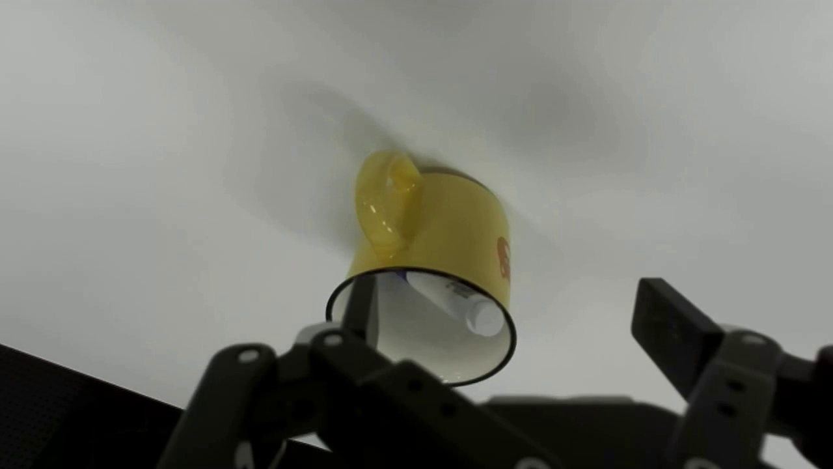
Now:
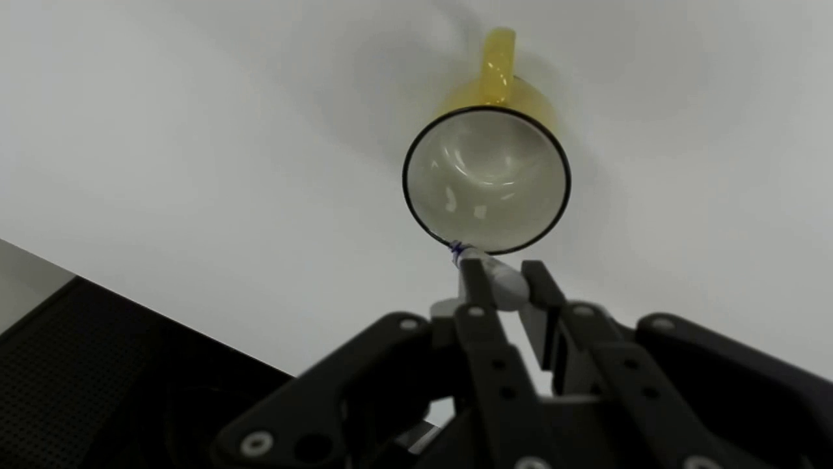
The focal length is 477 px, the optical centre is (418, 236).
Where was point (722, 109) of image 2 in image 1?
[583, 248]
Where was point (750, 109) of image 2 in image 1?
[611, 250]
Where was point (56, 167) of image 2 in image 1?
out of view
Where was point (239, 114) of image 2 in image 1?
[99, 220]
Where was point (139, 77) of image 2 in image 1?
out of view
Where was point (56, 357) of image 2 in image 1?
out of view
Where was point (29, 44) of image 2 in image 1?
out of view
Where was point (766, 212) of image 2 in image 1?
hidden
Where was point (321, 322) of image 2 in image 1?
hidden
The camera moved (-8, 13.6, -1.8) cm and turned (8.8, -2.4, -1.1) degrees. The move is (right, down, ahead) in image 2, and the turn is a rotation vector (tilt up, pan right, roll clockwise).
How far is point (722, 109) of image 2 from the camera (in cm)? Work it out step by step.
In image 1: (583, 248)
Lens distortion: small
With the camera's turn undone = (583, 248) rotated by (-8.8, 2.4, 1.1) degrees = (608, 326)
Disparity in y = 326 - 109 = 217 px
Pixels from centre = 326 - 236 = 90 px
Depth = (focal length × move down - pixels from centre × move ahead) / disparity = (477 × 13.6 - 90 × (-1.8)) / 217 = (6487.2 - (-162)) / 217 = 6649.2 / 217 = 30.6 cm
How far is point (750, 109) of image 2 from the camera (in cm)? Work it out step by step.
In image 1: (611, 250)
Lens distortion: small
With the camera's turn undone = (611, 250) rotated by (-8.8, 2.4, 1.1) degrees = (637, 329)
Disparity in y = 329 - 109 = 220 px
Pixels from centre = 329 - 236 = 93 px
Depth = (focal length × move down - pixels from centre × move ahead) / disparity = (477 × 13.6 - 93 × (-1.8)) / 220 = (6487.2 - (-167.4)) / 220 = 6654.6 / 220 = 30.2 cm
